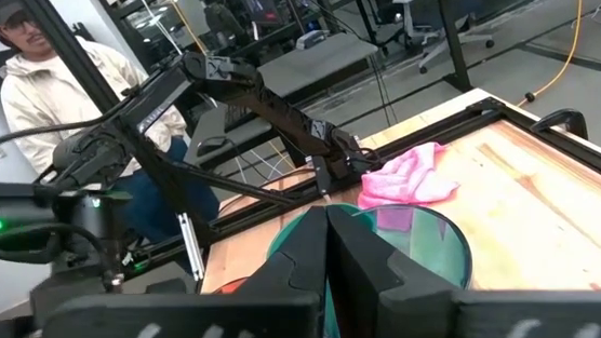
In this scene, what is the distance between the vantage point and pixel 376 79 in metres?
3.614

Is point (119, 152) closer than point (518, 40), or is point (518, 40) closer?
point (119, 152)

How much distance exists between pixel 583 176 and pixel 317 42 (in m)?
1.257

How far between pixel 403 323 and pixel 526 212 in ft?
1.946

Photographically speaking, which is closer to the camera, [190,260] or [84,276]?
[84,276]

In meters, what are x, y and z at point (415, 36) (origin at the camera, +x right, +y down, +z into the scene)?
(1.108, -1.281, 3.363)

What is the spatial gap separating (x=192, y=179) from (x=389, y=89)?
9.522 ft

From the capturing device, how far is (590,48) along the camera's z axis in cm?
252.5

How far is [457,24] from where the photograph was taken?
340.8cm

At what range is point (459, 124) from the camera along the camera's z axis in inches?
31.28

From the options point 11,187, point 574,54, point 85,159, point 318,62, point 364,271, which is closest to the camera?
point 364,271

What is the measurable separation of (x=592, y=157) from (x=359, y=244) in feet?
2.158

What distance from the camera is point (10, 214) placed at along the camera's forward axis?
28.7 centimetres

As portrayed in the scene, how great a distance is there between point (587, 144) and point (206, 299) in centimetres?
72.8

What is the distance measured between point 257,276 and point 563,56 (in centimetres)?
329.4

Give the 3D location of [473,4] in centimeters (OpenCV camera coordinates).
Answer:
(158.4, -150.1, 317.8)

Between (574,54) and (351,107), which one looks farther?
(351,107)

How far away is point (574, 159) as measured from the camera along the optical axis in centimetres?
58.3

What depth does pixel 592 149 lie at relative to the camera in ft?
1.855

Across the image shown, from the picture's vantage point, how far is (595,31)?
8.781ft

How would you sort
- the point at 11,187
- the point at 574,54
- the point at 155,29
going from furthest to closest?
the point at 155,29 > the point at 574,54 > the point at 11,187

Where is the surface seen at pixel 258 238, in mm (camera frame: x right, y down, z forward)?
(-93, 154, 789)

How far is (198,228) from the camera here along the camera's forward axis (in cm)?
82.8
